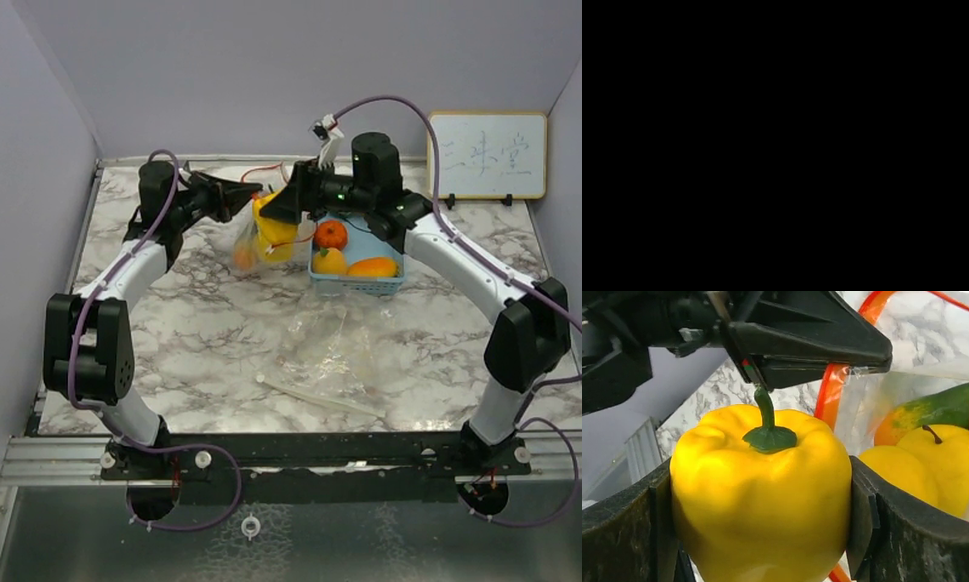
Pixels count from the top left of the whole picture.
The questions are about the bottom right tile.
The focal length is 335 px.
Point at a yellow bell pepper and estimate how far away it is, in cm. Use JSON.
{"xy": [762, 498], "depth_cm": 9.9}
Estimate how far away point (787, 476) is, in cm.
10.1
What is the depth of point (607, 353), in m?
0.248
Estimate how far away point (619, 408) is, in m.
0.705
